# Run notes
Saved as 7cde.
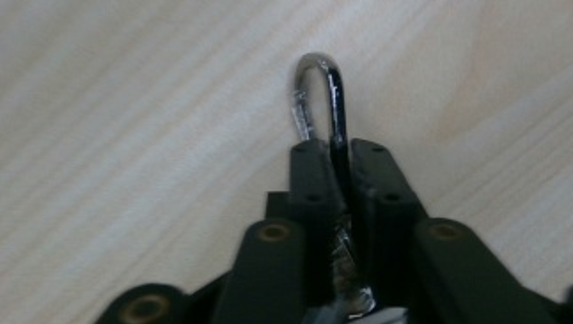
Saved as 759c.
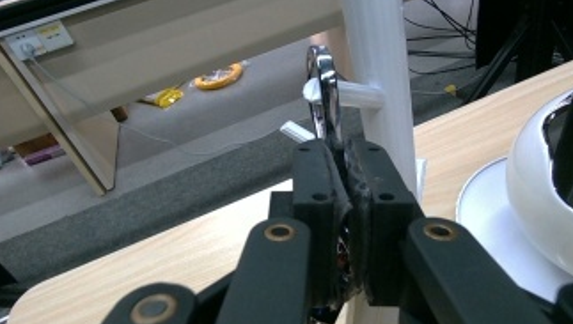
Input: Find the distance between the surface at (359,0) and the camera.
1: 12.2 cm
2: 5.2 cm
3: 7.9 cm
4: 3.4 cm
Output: 1: 12.2 cm
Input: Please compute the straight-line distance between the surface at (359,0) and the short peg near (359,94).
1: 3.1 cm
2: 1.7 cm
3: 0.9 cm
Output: 1: 3.1 cm
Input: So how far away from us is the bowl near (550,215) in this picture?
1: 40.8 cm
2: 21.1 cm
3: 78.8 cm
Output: 2: 21.1 cm
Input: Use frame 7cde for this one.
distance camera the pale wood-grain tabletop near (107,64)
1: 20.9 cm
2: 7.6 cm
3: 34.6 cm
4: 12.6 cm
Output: 4: 12.6 cm
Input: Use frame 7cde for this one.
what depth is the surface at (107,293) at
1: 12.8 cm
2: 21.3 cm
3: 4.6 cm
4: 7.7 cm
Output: 1: 12.8 cm
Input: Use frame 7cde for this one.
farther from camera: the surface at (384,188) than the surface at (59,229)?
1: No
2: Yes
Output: 1: No
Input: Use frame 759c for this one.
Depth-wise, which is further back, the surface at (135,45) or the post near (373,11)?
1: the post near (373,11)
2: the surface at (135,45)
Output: 2: the surface at (135,45)
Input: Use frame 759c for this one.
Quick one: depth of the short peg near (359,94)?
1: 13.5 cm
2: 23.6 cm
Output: 1: 13.5 cm
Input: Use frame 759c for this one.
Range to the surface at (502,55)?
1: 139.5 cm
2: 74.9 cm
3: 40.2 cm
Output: 1: 139.5 cm
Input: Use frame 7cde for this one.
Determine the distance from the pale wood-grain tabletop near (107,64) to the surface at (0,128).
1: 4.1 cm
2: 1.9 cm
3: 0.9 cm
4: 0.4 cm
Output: 1: 4.1 cm
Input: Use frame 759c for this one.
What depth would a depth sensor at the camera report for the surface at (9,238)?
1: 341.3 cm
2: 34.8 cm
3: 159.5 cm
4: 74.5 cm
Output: 3: 159.5 cm
